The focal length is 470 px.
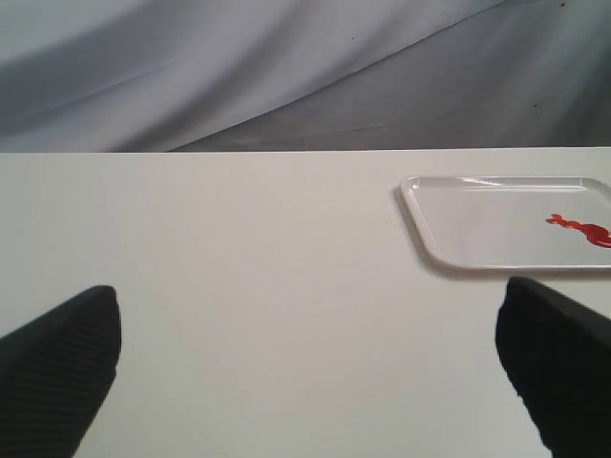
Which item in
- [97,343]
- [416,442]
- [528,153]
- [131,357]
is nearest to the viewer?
[97,343]

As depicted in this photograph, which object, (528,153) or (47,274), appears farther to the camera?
(528,153)

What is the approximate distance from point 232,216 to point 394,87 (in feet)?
2.484

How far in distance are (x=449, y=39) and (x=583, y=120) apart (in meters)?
0.450

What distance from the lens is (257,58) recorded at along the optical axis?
3.477 feet

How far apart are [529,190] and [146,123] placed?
83.6cm

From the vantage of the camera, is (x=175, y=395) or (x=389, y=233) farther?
(x=389, y=233)

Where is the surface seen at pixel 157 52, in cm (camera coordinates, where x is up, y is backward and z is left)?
(33.5, -102.0, 31.8)

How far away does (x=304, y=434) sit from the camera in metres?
0.301

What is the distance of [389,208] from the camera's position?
1.788ft

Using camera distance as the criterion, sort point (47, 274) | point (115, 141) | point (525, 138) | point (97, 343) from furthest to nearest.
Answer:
point (525, 138) → point (115, 141) → point (47, 274) → point (97, 343)

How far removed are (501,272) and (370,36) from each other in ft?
2.571

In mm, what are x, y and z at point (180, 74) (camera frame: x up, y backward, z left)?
(295, -1051, 275)

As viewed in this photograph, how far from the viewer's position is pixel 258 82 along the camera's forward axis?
3.567ft

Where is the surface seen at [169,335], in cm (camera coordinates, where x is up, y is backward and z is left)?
(-10.1, -37.4, 10.7)

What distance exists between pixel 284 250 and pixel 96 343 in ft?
1.230

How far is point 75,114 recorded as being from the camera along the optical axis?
41.57 inches

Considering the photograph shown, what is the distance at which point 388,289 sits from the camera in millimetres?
422

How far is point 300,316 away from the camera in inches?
15.44

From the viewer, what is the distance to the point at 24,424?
0.078 metres

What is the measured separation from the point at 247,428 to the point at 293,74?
90.6cm

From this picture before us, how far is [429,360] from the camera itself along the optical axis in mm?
353

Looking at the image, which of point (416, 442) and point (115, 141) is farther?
point (115, 141)
